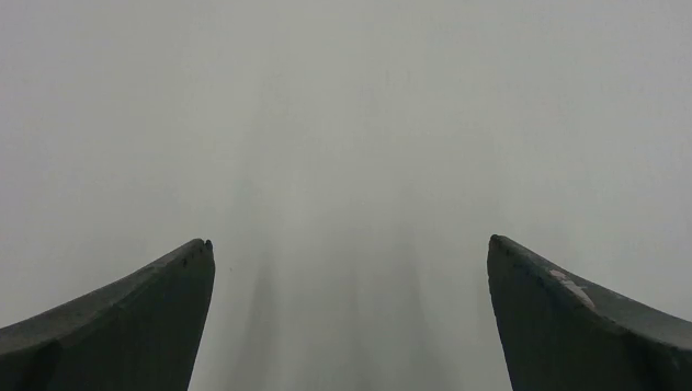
Q1. Quick one: depth of the point at [687, 273]?
a. 74 mm b. 201 mm c. 122 mm d. 331 mm
A1. b

Q2. Quick one: depth of the point at [362, 198]?
a. 222 mm b. 121 mm c. 747 mm d. 407 mm
A2. a

Q3. Quick one: depth of the point at [370, 10]?
a. 279 mm b. 535 mm c. 146 mm
A3. a

